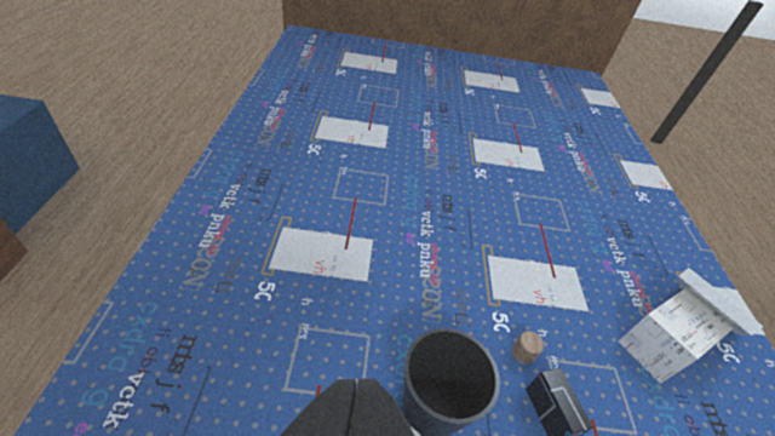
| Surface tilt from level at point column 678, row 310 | 0 degrees |
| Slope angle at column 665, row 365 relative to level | 90 degrees |
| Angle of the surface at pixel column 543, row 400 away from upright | 0 degrees |
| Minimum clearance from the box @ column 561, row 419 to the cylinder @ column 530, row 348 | 21 mm |
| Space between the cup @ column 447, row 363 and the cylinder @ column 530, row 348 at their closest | 73 mm |
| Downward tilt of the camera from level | 45 degrees |
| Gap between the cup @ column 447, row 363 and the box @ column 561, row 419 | 62 mm |
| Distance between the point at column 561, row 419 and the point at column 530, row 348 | 67 mm |
